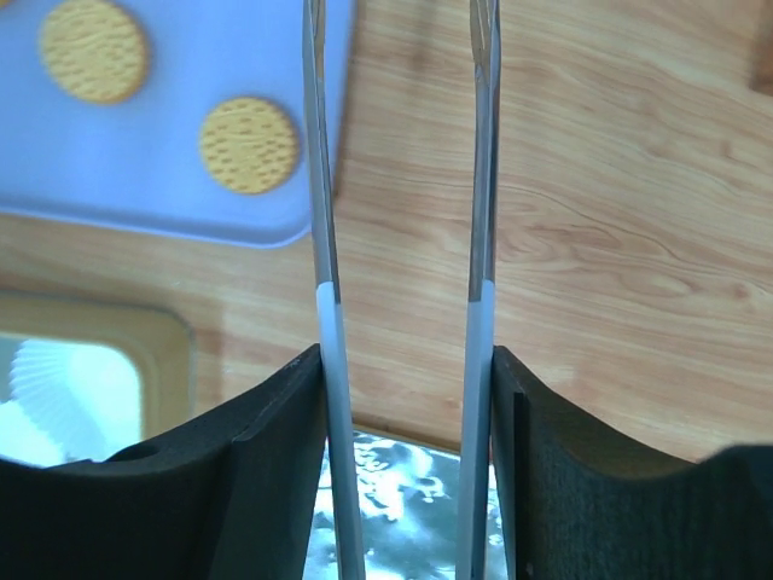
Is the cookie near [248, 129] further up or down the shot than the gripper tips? up
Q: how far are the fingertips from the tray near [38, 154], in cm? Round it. 24 centimetres
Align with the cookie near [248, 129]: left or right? left
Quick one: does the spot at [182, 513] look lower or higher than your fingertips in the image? lower
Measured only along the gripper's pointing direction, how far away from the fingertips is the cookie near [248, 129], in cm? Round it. 14 centimetres
